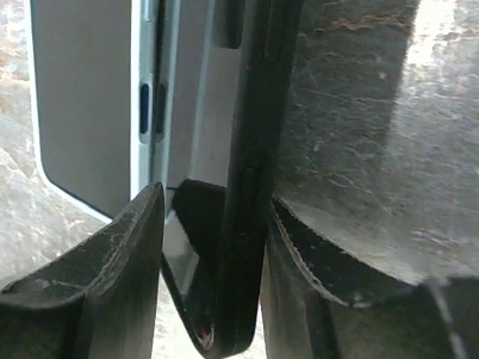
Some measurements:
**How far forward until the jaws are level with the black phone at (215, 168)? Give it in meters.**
0.009 m

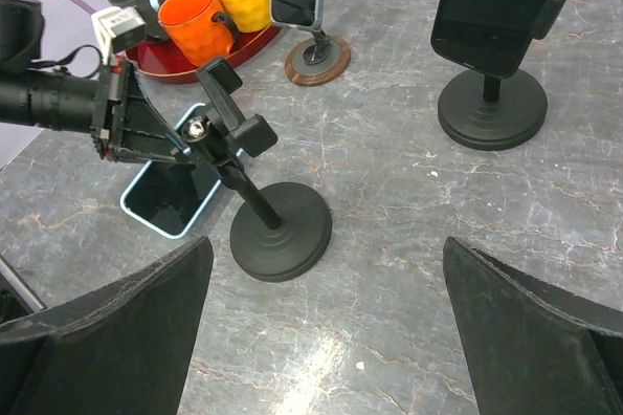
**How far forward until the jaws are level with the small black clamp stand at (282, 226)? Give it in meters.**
0.164 m

